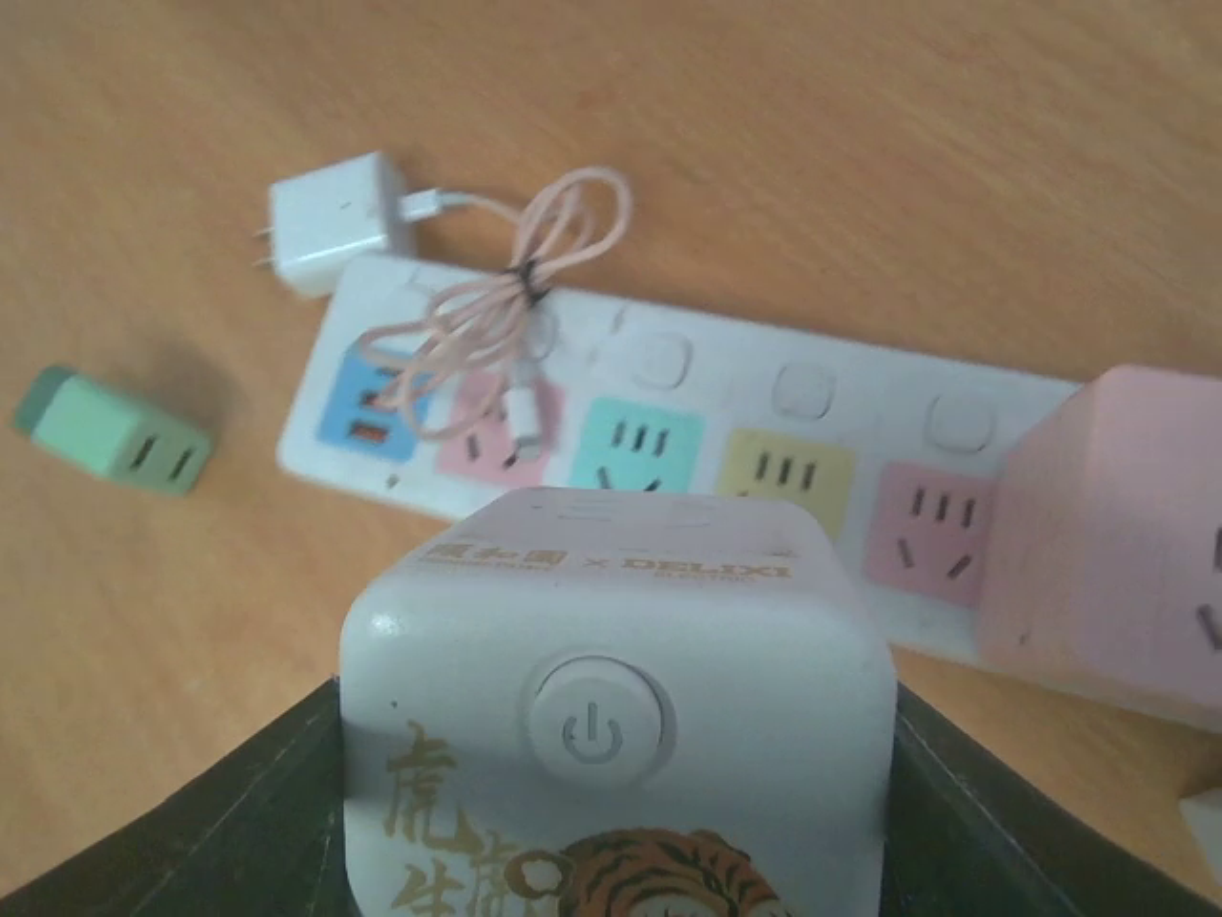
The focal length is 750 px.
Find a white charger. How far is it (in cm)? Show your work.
Position in the image: (340, 220)
Edge pixels: (270, 248), (399, 207)
Size in the image = √((399 − 270)² + (248 − 207)²) = 135 px
True size ≈ 4.7 cm
Distance = focal length × true size / size in the image = 750 × 4.7 / 135 = 26.1 cm
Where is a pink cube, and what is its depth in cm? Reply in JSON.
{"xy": [1117, 545], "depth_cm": 13.3}
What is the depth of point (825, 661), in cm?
6.7
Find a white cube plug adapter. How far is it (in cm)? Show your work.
Position in the image: (611, 709)
Edge pixels: (342, 703), (892, 703)
Size in the image = 892 − 342 = 550 px
True size ≈ 5.3 cm
Distance = focal length × true size / size in the image = 750 × 5.3 / 550 = 7.2 cm
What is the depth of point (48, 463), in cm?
29.0
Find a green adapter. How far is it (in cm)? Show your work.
Position in the image: (115, 430)
Edge pixels: (96, 474), (128, 396)
Size in the image = √((128 − 96)² + (474 − 396)²) = 84 px
True size ≈ 2.7 cm
Distance = focal length × true size / size in the image = 750 × 2.7 / 84 = 24.1 cm
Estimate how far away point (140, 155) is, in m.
0.319
